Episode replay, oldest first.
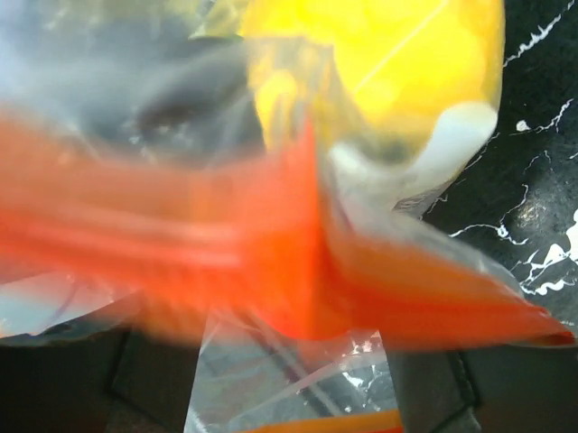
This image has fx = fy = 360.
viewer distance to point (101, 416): 2.7 in.
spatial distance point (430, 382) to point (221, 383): 10.7 in.
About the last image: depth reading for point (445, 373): 3.1 in.
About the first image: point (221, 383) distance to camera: 12.5 in.
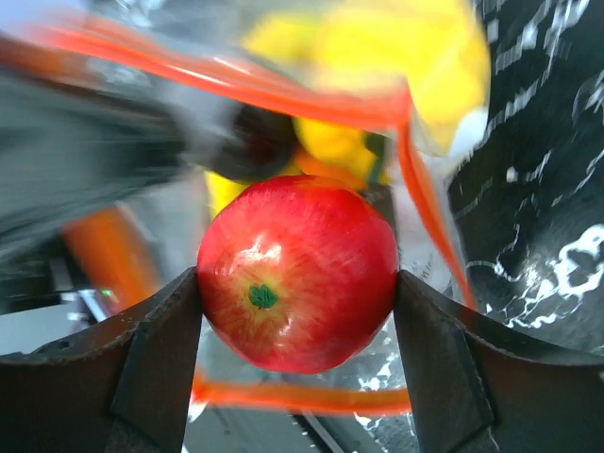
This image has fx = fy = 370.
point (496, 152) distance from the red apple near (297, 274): 7.0 in.
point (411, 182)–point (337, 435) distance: 8.8 in.
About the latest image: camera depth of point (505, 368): 2.5 in.
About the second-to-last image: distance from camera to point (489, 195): 7.8 in.
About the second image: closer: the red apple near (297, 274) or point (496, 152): The red apple near (297, 274).
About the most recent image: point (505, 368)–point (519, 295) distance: 7.3 in.
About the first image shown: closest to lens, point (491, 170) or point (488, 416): Point (488, 416).
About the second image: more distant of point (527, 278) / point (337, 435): Point (337, 435).
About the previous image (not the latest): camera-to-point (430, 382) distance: 3.5 in.
